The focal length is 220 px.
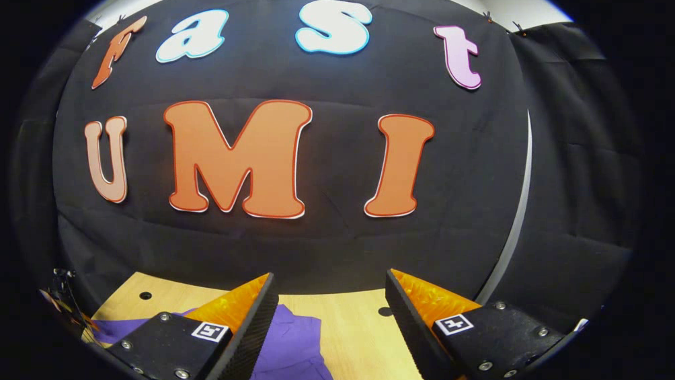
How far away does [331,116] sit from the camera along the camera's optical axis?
17.93 inches

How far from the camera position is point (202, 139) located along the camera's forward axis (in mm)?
404

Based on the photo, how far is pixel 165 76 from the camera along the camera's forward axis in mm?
337

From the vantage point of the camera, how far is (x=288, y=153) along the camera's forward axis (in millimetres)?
456

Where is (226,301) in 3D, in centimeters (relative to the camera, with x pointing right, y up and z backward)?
(-6.1, -7.2, -9.4)

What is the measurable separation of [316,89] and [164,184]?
464 mm

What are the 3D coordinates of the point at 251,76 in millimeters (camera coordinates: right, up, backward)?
(-188, 290, -394)

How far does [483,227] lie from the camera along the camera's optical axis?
0.694 m

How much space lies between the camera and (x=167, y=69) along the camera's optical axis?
0.332 m

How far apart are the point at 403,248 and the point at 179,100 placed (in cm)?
79.5

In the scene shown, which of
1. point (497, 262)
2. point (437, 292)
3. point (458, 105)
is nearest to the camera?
point (437, 292)

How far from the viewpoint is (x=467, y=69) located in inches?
19.35

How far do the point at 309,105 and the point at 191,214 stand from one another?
426 millimetres

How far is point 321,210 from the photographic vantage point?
20.84 inches

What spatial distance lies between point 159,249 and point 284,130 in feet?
1.910

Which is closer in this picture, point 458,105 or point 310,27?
point 310,27

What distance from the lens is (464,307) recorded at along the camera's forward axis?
8.1 cm

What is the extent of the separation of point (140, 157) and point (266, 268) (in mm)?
515

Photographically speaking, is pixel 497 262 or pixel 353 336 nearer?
pixel 353 336

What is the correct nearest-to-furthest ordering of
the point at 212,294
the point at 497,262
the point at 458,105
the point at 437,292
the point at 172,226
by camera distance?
1. the point at 437,292
2. the point at 172,226
3. the point at 458,105
4. the point at 212,294
5. the point at 497,262

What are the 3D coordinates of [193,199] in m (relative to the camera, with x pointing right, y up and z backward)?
(-0.353, -0.028, -0.447)

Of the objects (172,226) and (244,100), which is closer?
(244,100)

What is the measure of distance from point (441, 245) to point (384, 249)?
226 millimetres
